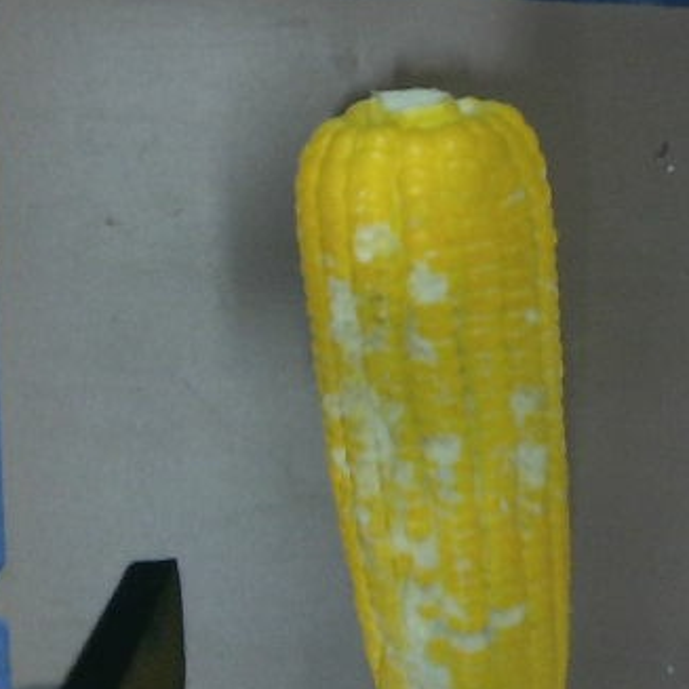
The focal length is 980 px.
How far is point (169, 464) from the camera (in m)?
0.23
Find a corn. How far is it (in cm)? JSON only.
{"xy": [424, 220], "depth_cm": 17.1}
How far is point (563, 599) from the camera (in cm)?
20.1
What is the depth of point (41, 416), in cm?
22.7
